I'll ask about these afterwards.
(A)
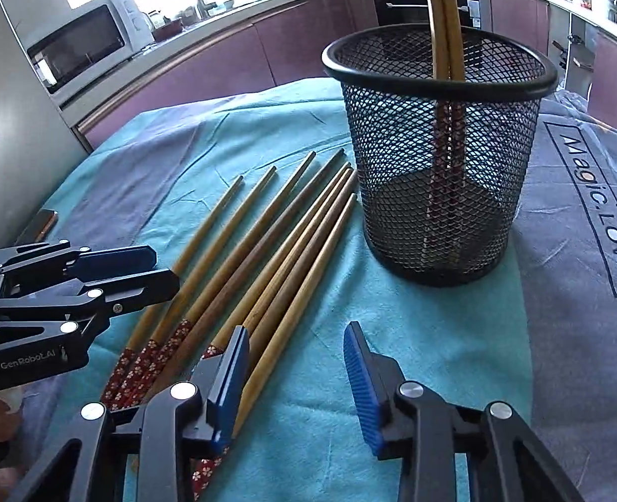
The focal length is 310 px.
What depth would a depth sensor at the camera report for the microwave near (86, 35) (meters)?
0.517 m.
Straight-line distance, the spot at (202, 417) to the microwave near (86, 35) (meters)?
0.965 m.
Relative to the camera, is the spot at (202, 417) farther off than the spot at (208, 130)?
No.
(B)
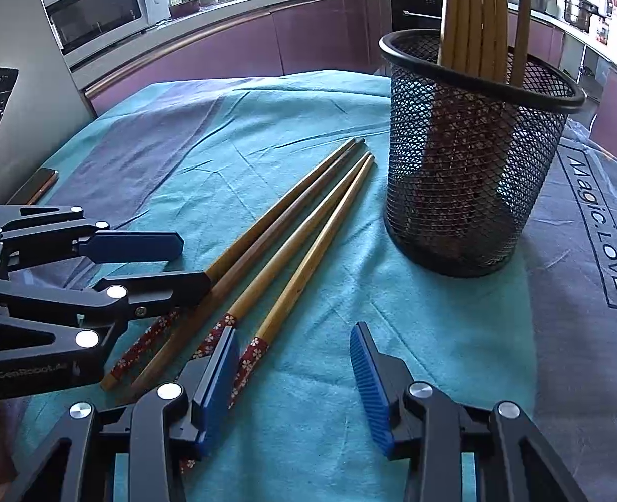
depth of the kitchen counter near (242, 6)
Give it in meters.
0.707 m.
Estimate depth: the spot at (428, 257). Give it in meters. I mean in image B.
0.144 m.
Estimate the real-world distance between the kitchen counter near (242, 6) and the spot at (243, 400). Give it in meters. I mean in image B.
1.016 m.
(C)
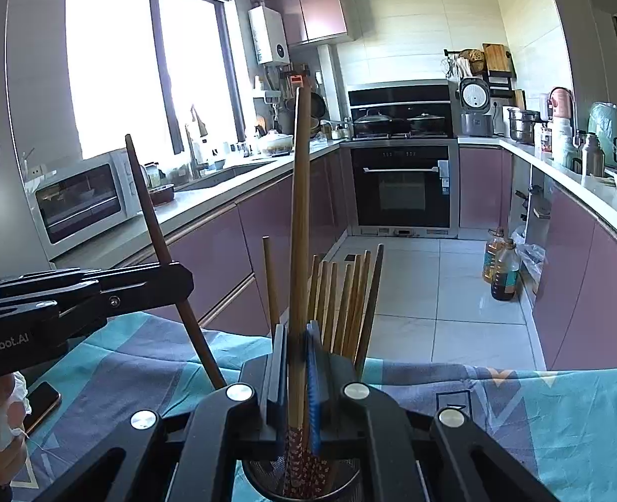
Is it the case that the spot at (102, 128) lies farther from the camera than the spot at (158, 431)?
Yes.
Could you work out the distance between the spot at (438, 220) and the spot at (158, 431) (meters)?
2.413 m.
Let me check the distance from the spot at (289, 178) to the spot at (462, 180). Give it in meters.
1.299 m.
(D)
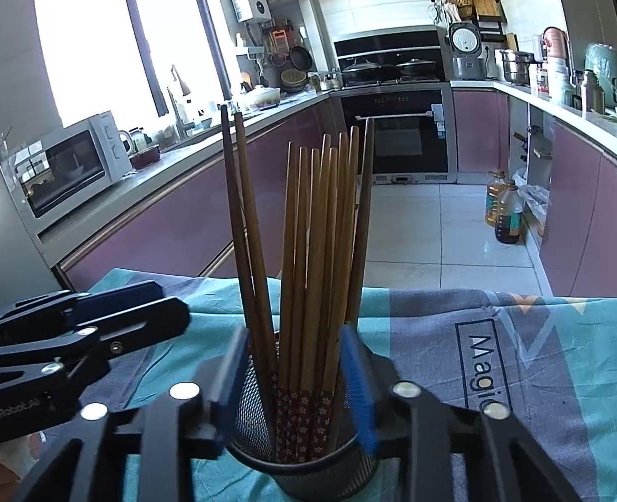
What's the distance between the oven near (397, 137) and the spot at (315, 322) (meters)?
2.235 m.
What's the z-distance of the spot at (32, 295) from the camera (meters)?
0.394 m.
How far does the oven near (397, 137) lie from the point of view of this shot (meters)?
2.105 m.
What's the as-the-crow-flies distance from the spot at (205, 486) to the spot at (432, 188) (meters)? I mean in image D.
2.297 m.
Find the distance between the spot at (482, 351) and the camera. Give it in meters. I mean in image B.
0.117 m.
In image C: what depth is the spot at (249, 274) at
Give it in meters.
1.254 m.
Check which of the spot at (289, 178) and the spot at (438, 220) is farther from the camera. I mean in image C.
The spot at (438, 220).
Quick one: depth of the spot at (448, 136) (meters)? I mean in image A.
0.082 m.
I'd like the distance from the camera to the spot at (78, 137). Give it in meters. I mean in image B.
0.322 m.
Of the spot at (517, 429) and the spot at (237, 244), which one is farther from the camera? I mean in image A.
The spot at (237, 244).
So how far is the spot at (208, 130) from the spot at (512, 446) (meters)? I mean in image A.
0.319 m.
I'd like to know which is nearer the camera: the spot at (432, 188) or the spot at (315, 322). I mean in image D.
The spot at (315, 322).
